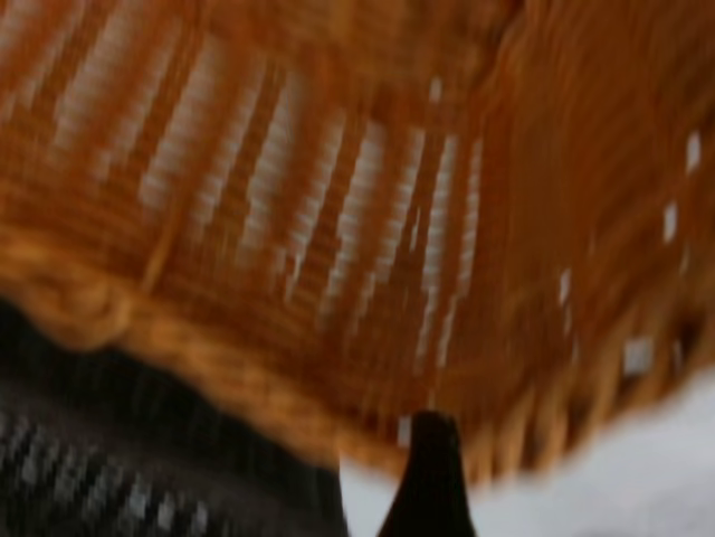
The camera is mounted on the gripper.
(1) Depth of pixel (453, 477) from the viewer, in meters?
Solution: about 0.100 meters
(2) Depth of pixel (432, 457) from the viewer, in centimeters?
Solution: about 10.5 centimeters
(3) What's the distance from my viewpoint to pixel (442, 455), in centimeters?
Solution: about 10.6 centimeters
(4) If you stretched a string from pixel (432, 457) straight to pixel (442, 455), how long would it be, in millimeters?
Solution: about 2 millimeters
